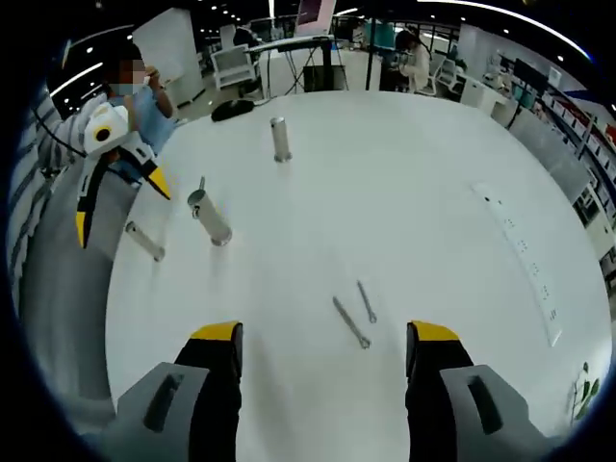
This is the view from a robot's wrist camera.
**Question:** From this vantage point, how far off is the loose cotter pins @ (368, 302)?
**Answer:** 164 millimeters

**Question:** How far is the point at (470, 241) from where the picture was taken?
**Answer:** 195 millimeters

**Question:** Of the point at (369, 154) and the point at (434, 107), which sits deeper in the scene?
**Answer:** The point at (434, 107)

**Question:** Which is further into the scene, the point at (196, 241) or the point at (462, 121)?
**Answer:** The point at (462, 121)

**Question:** If I'm looking through this camera, how far away is the point at (403, 239)?
**Answer:** 200 millimeters

**Question:** how far away is the loose cotter pins @ (368, 302) from the point at (462, 121)
**Answer:** 600 millimeters

**Question:** Give me the direct distance from the point at (382, 107) to the point at (403, 239).
**Answer:** 385 millimeters

**Question:** Estimate depth: the point at (382, 107).
**Answer:** 411 millimeters

